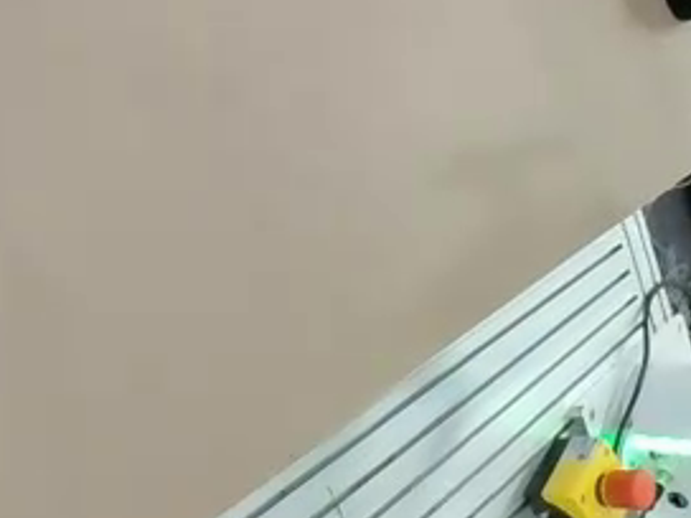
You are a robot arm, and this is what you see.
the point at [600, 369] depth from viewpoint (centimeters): 90.6
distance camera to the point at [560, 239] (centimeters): 65.0
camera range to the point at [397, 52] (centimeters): 55.8
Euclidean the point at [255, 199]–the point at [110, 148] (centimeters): 8.5
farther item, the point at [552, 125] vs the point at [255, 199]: point at [552, 125]
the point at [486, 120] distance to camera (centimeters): 60.9
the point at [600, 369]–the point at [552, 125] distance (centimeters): 34.2
